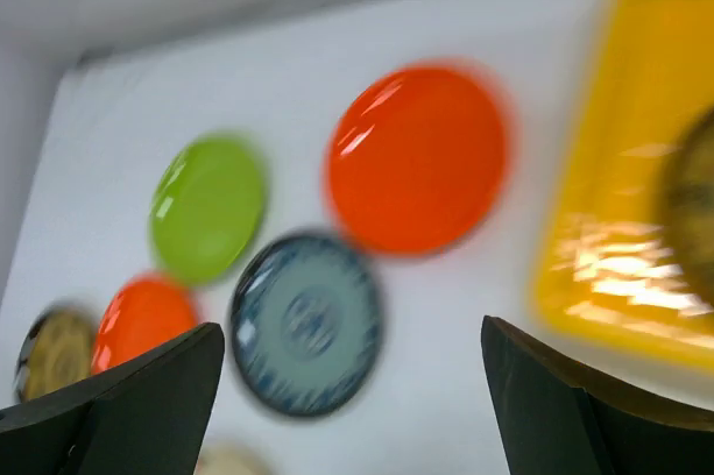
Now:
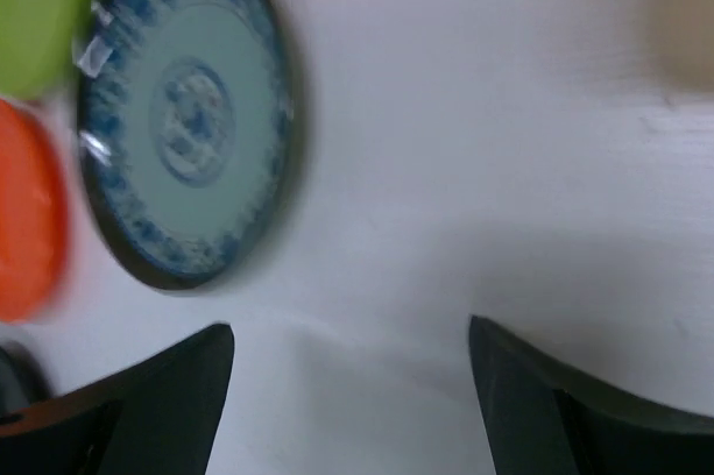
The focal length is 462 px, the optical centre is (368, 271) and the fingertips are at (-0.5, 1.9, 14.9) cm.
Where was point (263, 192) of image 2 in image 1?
[351, 372]
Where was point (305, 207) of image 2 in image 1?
[376, 383]
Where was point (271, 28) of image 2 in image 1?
[369, 290]
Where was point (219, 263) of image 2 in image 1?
[315, 407]
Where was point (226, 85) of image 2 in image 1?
[334, 310]
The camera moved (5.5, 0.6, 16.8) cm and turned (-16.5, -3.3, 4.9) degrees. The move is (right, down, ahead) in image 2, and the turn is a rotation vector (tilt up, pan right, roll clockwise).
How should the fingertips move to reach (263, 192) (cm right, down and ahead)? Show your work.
In image 1: (351, 372)
Lens distortion: small
Corrected for the turn = (351, 372) rotated by (16.5, 3.3, -4.9) degrees = (381, 237)
Shift in x = 381 - 263 = 118 px
Pixels from centre = 381 - 368 = 13 px
Depth = (focal length * move right - pixels from centre * move ahead) / shift = (462 * 5.5 - 13 * 16.8) / 118 = (2541 - 218.4) / 118 = 2322.6 / 118 = 19.7 cm
Right of the camera = (x - centre x) * depth / focal length = (263 - 368) * 19.7 / 462 = -4.5 cm
Down from the camera = (y - centre y) * depth / focal length = (192 - 271) * 19.7 / 462 = -3.4 cm
Offset = (right, down, depth) - fingertips = (-4.5, -3.4, 19.7) - (-0.5, 1.9, 14.9) = (-4.0, -5.3, 4.8) cm
Would the fingertips close on that exact spot? no
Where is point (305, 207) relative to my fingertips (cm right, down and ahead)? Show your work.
In image 1: (376, 383)
Lens distortion: small
Corrected for the turn = (376, 383) rotated by (16.5, 3.3, -4.9) degrees = (406, 246)
Shift in x = 406 - 305 = 101 px
Pixels from centre = 406 - 368 = 38 px
Depth = (focal length * move right - pixels from centre * move ahead) / shift = (462 * 5.5 - 38 * 16.8) / 101 = (2541 - 638.4) / 101 = 1902.6 / 101 = 18.8 cm
Right of the camera = (x - centre x) * depth / focal length = (305 - 368) * 18.8 / 462 = -2.6 cm
Down from the camera = (y - centre y) * depth / focal length = (207 - 271) * 18.8 / 462 = -2.6 cm
Offset = (right, down, depth) - fingertips = (-2.6, -2.6, 18.8) - (-0.5, 1.9, 14.9) = (-2.1, -4.5, 3.9) cm
Would the fingertips close on that exact spot? no
